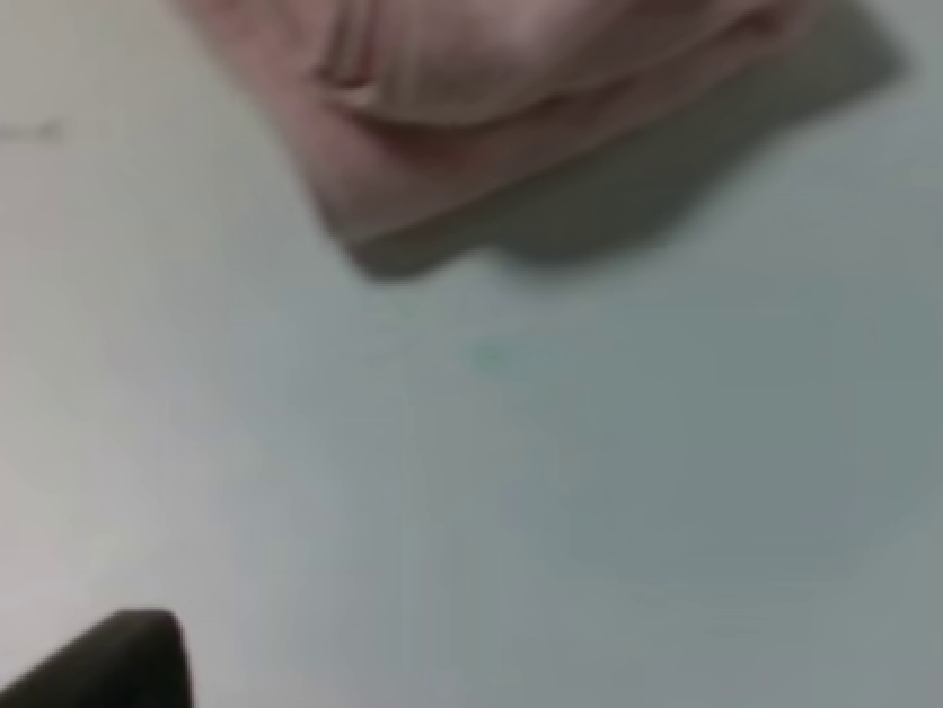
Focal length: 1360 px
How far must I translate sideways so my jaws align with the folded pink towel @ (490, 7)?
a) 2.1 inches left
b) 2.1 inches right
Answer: a
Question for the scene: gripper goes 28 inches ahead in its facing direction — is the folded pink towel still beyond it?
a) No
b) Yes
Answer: a
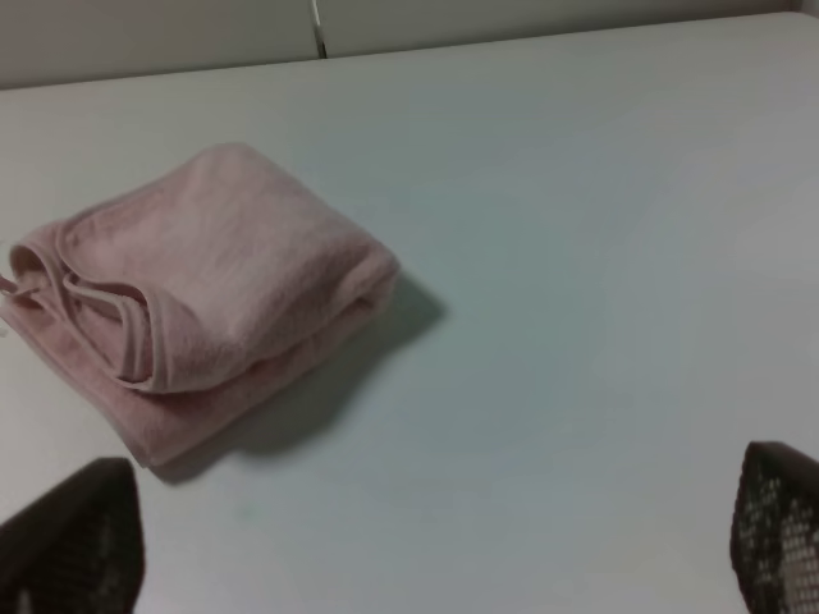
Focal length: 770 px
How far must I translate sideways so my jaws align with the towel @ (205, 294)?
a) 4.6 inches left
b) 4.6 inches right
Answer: a
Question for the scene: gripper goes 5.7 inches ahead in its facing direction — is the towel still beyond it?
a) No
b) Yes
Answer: b
